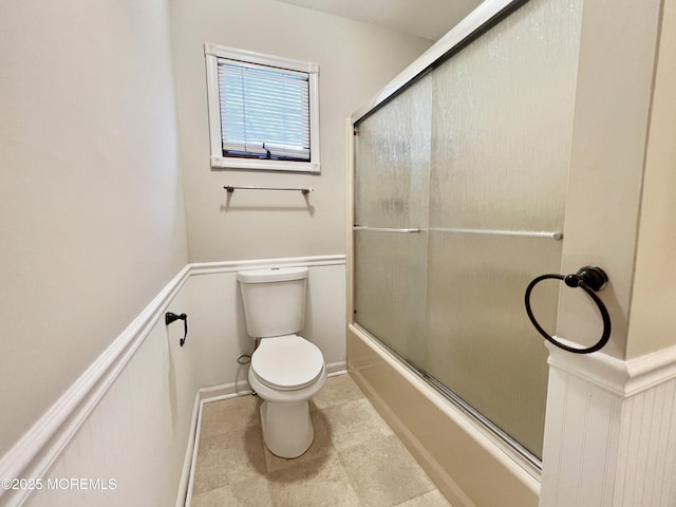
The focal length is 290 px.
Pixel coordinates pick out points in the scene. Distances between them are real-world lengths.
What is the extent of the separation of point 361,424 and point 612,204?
1.49m

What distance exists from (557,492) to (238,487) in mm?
1132

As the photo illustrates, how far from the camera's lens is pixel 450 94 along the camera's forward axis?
1167mm

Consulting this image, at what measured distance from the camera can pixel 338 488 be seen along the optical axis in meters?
1.19

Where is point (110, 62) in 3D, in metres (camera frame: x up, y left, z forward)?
(0.42, 0.50, 0.64)

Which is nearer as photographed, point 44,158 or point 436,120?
point 44,158

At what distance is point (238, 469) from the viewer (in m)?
1.27

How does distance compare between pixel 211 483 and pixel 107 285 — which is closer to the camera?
pixel 107 285

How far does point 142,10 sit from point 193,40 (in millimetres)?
717

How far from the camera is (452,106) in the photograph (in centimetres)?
116

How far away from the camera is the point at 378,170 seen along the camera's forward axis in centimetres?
172

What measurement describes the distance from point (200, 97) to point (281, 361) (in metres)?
1.48

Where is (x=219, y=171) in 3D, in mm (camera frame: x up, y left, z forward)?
(474, 689, 1669)

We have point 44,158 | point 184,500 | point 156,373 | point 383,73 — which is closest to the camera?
point 44,158

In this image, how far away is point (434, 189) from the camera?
1276mm

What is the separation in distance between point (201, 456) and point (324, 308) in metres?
1.01

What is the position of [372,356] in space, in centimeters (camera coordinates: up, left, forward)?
(-61, -20, 172)

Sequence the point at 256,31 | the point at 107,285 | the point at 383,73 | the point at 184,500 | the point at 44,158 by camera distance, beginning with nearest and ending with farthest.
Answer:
1. the point at 44,158
2. the point at 107,285
3. the point at 184,500
4. the point at 256,31
5. the point at 383,73

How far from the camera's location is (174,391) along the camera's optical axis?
1.07 meters

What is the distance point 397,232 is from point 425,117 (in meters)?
0.57

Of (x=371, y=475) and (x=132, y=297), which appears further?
(x=371, y=475)

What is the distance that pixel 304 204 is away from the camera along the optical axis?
185 centimetres

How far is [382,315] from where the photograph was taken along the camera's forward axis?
1.73 metres
